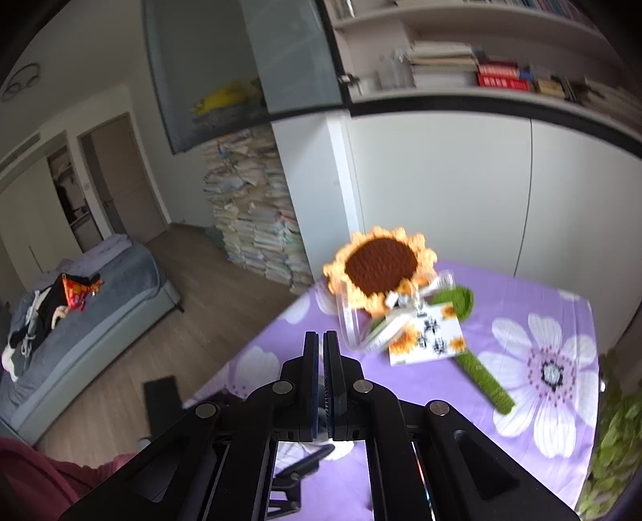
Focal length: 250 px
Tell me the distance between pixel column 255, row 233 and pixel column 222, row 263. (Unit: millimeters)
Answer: 631 mm
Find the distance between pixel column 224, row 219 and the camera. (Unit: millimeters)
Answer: 1493 mm
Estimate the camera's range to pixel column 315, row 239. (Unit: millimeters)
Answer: 920 mm
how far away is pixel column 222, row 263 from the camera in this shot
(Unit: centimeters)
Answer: 181.3 cm
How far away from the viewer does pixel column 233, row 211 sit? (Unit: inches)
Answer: 54.5 in
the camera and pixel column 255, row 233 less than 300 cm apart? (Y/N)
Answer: Y
